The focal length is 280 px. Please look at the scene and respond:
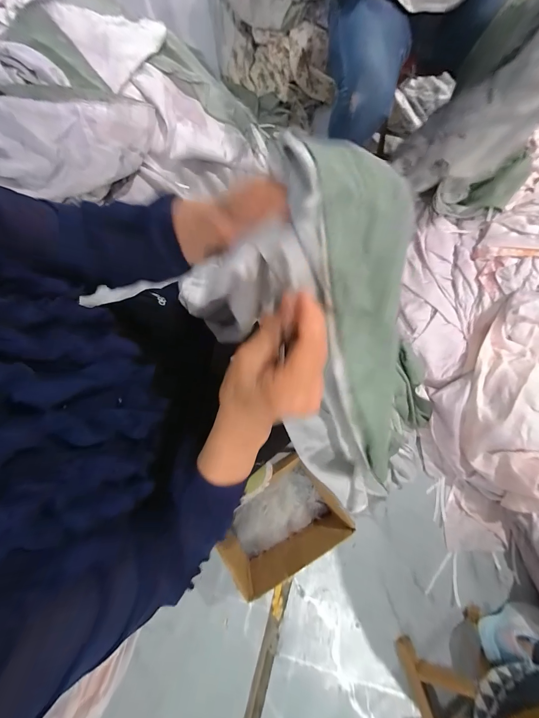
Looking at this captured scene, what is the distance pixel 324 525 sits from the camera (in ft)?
2.53

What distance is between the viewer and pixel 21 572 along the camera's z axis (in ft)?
0.54

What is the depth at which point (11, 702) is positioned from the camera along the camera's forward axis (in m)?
0.16

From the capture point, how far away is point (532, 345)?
794mm

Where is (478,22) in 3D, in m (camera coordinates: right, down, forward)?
(0.558, -0.899, 0.743)

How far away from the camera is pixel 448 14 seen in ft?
2.27

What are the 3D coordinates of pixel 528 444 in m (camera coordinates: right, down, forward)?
(0.702, 0.232, 0.754)

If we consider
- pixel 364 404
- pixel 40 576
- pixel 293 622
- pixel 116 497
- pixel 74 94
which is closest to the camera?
pixel 40 576

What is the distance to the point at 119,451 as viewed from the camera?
0.837ft

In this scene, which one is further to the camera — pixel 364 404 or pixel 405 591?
pixel 405 591

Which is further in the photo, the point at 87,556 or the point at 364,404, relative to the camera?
the point at 364,404

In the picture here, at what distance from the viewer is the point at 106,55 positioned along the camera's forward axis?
52.3 centimetres

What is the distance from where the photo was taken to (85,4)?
55.7 centimetres

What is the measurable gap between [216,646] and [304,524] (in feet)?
2.43

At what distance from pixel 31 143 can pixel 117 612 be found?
73.4 centimetres

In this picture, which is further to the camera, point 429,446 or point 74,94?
point 429,446

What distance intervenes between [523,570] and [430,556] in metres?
0.29

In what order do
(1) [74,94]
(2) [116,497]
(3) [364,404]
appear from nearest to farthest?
(2) [116,497] → (3) [364,404] → (1) [74,94]

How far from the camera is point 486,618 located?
76.9cm

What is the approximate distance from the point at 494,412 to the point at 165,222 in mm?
896

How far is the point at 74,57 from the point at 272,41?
0.72 metres

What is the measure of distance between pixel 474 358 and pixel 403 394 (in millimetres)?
240

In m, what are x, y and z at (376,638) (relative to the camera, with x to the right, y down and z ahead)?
(0.298, 0.777, 0.771)
